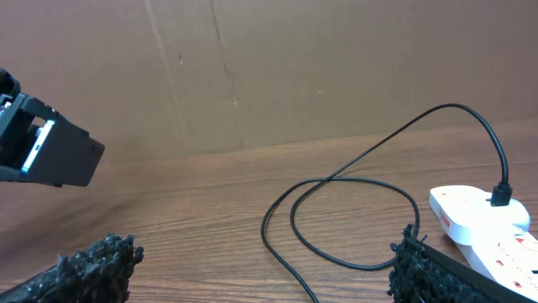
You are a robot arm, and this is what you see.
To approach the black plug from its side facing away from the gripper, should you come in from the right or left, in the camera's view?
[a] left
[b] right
b
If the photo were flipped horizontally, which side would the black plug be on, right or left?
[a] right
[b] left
b
